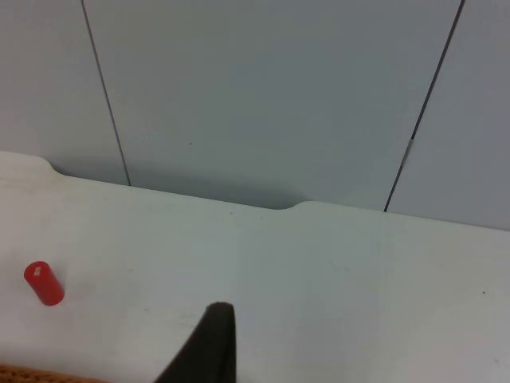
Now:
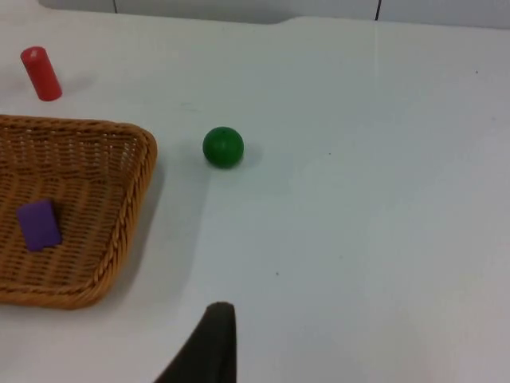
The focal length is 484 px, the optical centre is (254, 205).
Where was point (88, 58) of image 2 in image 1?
[95, 246]
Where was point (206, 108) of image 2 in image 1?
hidden
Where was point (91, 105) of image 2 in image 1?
[92, 314]
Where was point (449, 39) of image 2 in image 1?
[459, 243]
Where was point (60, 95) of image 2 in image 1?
[63, 297]
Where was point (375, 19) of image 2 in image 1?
[384, 210]
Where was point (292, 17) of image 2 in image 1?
[302, 200]
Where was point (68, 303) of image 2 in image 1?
out of view
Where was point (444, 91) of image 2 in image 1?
[449, 319]
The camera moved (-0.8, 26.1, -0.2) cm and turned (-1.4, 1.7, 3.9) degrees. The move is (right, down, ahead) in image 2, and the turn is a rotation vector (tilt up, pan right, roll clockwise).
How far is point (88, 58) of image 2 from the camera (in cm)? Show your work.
Match in image 1: (95, 246)
Lens distortion: small
Without the rotation = (95, 246) rotated by (1.4, -1.7, -3.9) degrees = (82, 246)
Disparity in y = 246 − 58 = 188 px
Pixels from centre = 246 − 205 = 41 px
Depth = (focal length × move down − pixels from centre × move ahead) ÷ disparity = (484 × 26.1 − 41 × (-0.2)) ÷ 188 = (12632.4 − (-8.2)) ÷ 188 = 12640.6 ÷ 188 = 67.2 cm
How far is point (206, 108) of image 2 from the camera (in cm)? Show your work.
Match in image 1: hidden, so can't triangulate
Depth ≈ 60.9 cm
